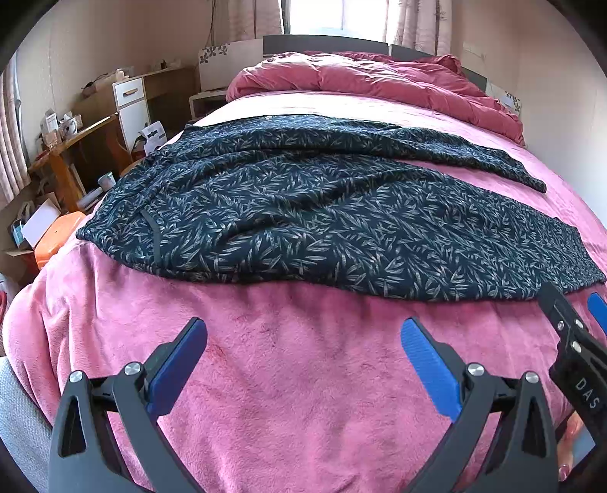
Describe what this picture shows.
Dark leaf-print pants lie spread across a pink bed in a bedroom, with gripper fingers with blue pads in the foreground and a cluttered desk to the left.
As seen in the photo, which lies farther from the camera: the spot at (174,221) or the point seen at (130,108)?
The point seen at (130,108)
Tell me: the spot at (157,306) or the spot at (120,131), which is nearer the camera?
The spot at (157,306)
Distance of the spot at (267,253) from the lens? Roughly is fine.
6 inches
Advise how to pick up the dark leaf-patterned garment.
Pinch a fabric edge and lift gently.
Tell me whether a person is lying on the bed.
No, nobody is.
Identify the one closer to the camera: the pants seen at (303,212) or the spot at (381,77).
The pants seen at (303,212)
